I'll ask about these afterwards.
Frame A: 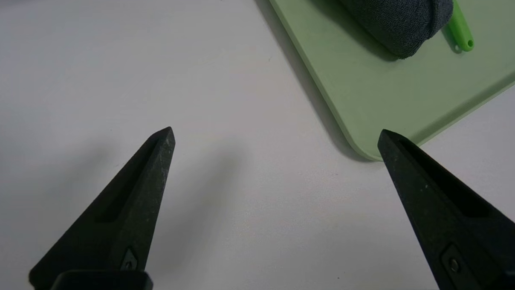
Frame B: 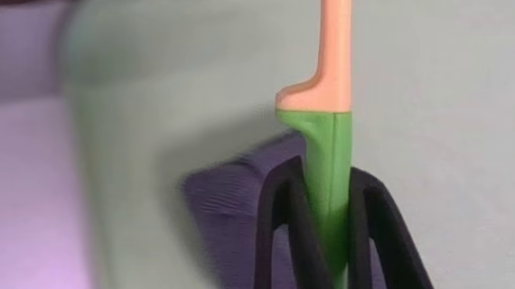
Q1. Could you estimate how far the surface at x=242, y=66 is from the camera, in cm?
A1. approx. 27.5cm

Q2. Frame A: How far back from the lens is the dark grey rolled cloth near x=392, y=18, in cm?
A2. approx. 21.2cm

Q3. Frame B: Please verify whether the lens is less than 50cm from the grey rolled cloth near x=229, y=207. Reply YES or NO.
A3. YES

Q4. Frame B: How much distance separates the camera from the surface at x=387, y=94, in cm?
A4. approx. 27.7cm

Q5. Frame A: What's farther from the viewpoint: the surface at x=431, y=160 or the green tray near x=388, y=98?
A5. the green tray near x=388, y=98

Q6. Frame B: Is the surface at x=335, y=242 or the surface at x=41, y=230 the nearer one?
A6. the surface at x=335, y=242

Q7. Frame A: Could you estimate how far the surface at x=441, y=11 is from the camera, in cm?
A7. approx. 20.5cm

